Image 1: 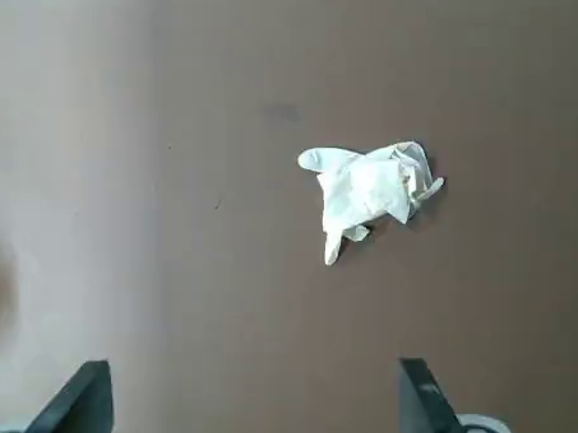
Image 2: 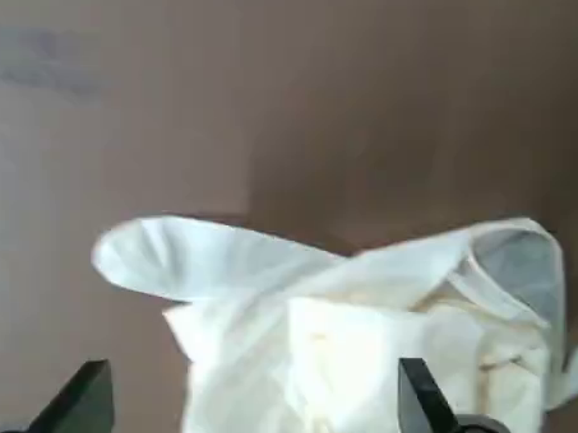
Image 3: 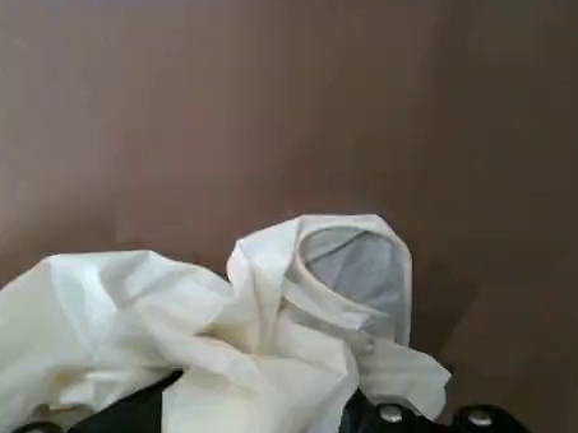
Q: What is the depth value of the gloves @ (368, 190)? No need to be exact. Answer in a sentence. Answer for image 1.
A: That's 65 centimeters.
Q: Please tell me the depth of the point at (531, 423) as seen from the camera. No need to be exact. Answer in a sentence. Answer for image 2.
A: That's 18 centimeters.
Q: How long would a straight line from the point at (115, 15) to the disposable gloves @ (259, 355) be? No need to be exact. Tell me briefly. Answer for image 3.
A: 8 centimeters or so.
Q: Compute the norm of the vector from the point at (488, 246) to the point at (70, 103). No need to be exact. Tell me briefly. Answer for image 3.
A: Looks like 13 centimeters.
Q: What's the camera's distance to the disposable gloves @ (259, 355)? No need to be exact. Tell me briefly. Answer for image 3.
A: About 11 centimeters from the camera.
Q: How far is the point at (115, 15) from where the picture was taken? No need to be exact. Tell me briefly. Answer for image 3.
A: 10 centimeters, roughly.
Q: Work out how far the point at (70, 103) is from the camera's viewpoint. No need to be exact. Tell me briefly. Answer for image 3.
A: 11 centimeters from the camera.
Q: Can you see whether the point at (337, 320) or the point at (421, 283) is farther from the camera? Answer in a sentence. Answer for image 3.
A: It would be the point at (421, 283).
